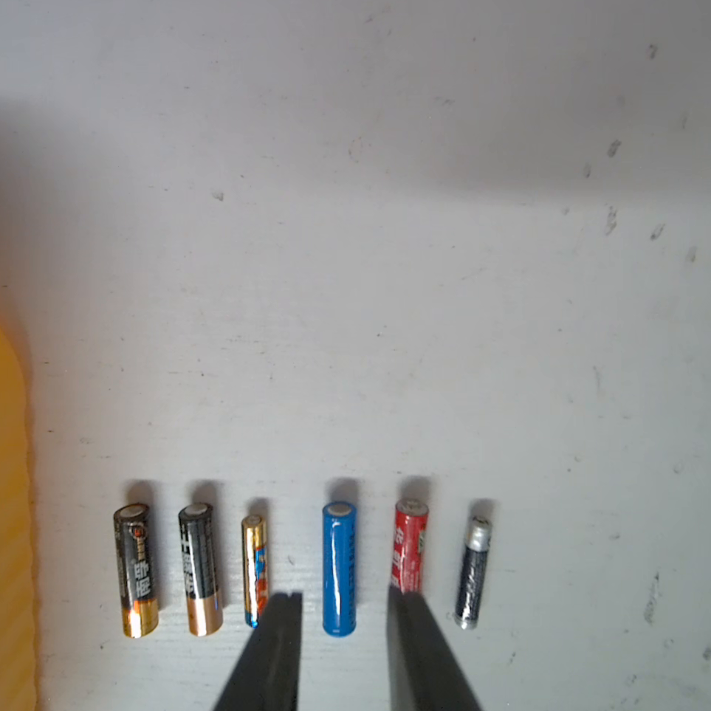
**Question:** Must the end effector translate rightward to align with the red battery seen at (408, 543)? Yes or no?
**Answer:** yes

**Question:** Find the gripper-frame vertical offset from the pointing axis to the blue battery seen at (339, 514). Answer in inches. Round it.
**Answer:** down by 2 in

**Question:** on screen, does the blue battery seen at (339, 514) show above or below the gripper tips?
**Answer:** above

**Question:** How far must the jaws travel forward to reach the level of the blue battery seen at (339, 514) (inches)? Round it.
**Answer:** 3 in

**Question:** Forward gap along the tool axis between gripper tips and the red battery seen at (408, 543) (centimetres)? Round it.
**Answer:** 8 cm

